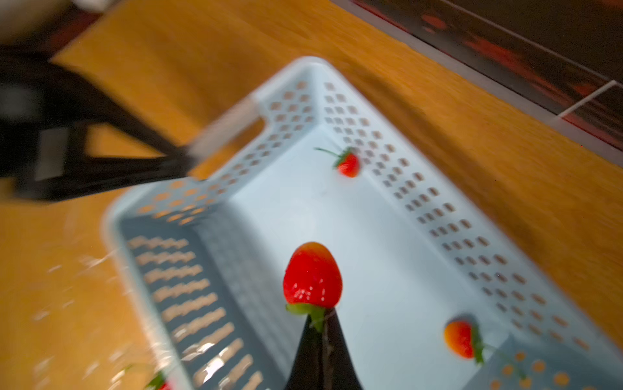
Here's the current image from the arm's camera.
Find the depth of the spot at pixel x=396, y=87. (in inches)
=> 10.8 in.
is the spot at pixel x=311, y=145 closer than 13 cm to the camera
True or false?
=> False.
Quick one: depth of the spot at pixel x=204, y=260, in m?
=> 0.225 m.
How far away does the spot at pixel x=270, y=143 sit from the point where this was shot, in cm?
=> 22.9 cm.
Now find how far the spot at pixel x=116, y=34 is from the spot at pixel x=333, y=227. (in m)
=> 0.446 m.
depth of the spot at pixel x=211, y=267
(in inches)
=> 8.9 in.
